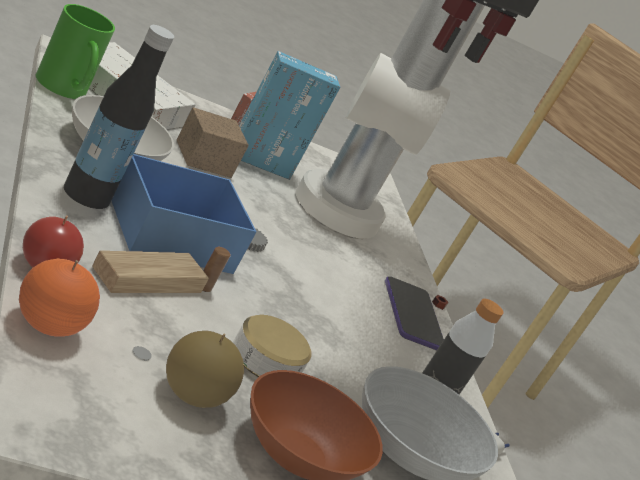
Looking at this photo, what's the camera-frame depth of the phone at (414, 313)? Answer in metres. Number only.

1.58

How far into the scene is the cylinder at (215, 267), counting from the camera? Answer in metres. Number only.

1.36

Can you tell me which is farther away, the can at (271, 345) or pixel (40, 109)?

pixel (40, 109)

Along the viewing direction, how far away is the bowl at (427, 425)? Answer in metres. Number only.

1.35

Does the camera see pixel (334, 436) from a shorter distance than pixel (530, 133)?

Yes.

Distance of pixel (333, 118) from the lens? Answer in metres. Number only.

3.99

